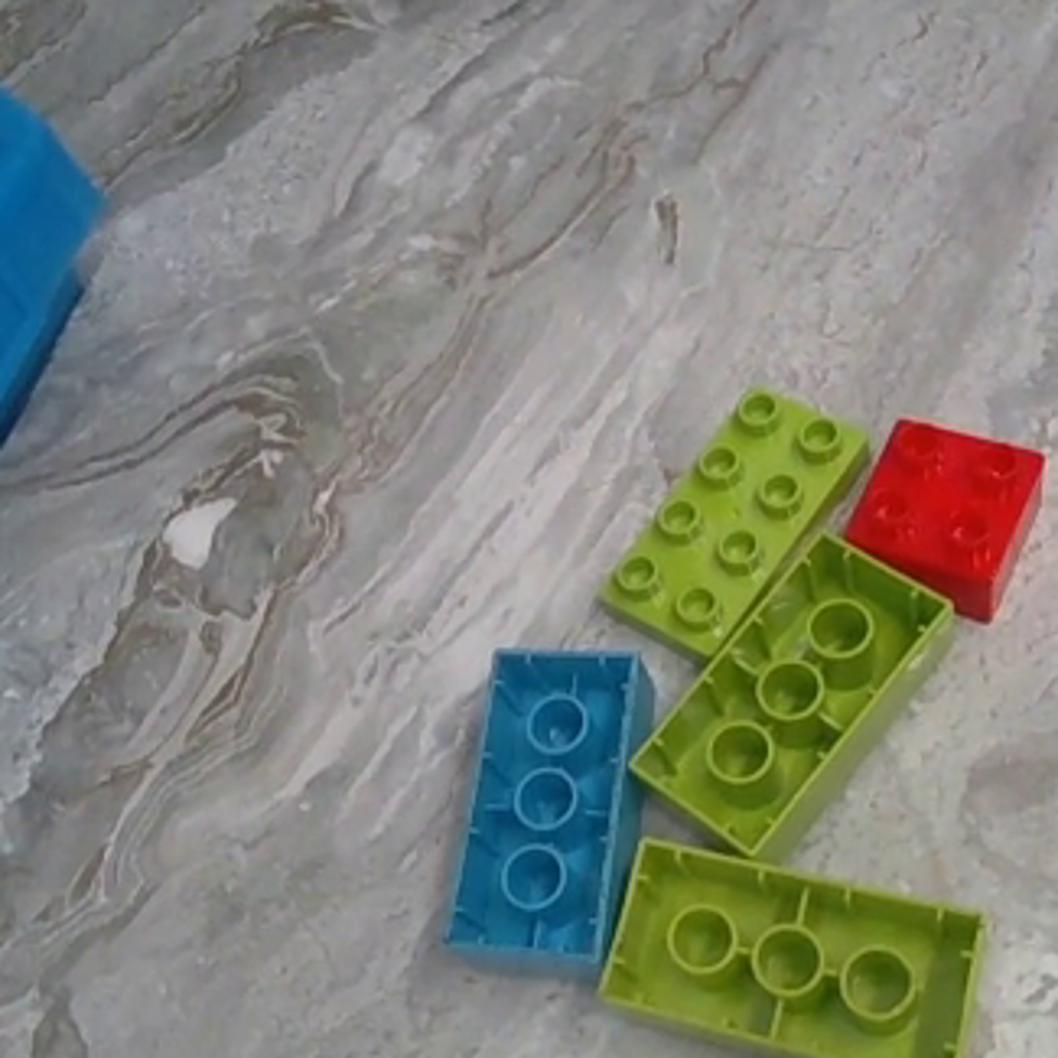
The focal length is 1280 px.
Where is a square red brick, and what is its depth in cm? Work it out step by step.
Pixel: (948, 499)
Edge pixels: (869, 482), (1021, 540)
Apparent size = sqrt((1021 - 869)**2 + (540 - 482)**2) = 163 px
Physical size ~ 3.3 cm
Distance from the camera = focal length * physical size / apparent size = 1280 * 3.3 / 163 = 25.9 cm
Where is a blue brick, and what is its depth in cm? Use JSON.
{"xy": [548, 802], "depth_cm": 26.1}
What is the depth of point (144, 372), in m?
0.373
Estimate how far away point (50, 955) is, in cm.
29.8
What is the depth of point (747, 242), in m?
0.329
